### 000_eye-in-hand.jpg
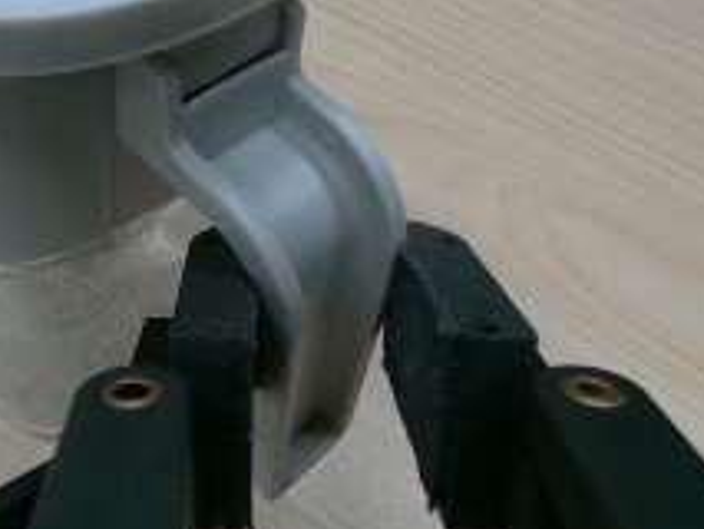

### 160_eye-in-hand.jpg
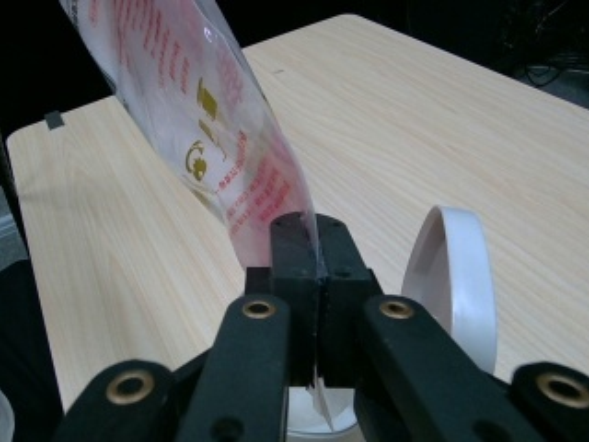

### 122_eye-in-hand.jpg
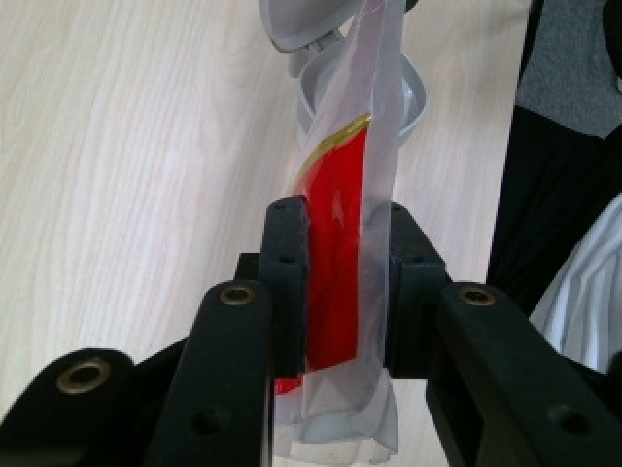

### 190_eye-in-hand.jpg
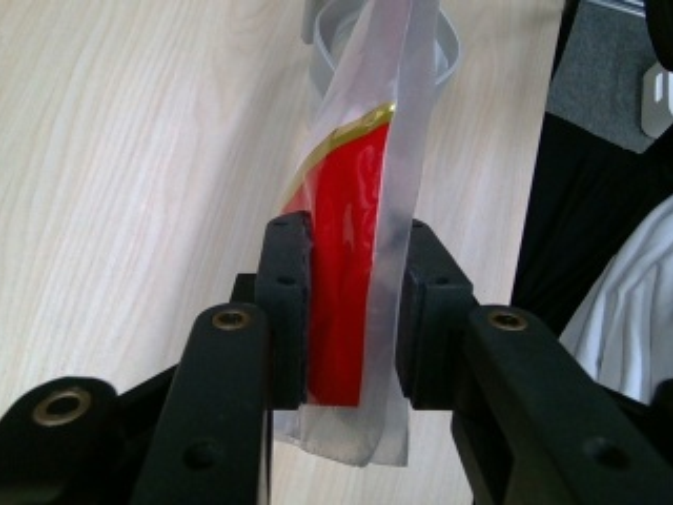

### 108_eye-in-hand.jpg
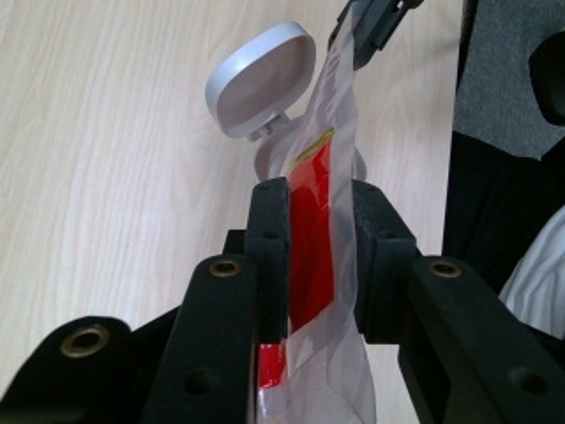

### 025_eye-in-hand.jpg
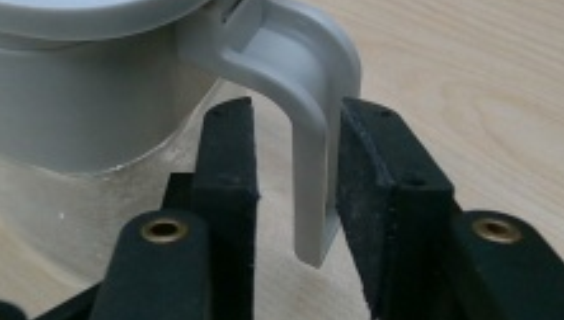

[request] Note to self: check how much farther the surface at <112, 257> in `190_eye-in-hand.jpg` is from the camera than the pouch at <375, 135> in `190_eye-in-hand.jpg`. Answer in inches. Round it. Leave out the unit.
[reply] 9
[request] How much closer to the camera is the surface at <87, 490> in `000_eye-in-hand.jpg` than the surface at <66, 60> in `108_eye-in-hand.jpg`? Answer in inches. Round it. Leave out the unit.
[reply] 14
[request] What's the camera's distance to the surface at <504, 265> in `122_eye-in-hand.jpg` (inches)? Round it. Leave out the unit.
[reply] 17
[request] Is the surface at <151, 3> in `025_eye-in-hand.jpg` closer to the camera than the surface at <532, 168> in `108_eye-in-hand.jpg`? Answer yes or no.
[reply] yes
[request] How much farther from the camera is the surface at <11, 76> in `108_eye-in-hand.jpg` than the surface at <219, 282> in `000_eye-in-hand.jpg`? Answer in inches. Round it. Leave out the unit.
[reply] 12
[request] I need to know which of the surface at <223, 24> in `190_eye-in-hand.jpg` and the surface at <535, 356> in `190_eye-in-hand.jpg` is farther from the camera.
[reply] surface at <223, 24> in `190_eye-in-hand.jpg`
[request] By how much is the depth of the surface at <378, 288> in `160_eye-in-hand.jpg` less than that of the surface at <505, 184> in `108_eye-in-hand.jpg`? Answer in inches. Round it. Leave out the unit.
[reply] 14
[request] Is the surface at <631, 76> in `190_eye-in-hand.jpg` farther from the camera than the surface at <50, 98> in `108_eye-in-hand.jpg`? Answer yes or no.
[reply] yes
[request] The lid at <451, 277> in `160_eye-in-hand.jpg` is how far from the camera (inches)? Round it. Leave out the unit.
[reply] 5
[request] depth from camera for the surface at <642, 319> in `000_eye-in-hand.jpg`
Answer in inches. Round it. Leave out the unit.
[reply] 8
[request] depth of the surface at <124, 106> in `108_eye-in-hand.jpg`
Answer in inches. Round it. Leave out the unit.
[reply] 15
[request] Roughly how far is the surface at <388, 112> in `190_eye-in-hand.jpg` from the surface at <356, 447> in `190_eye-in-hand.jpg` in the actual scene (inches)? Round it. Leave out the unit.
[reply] 3
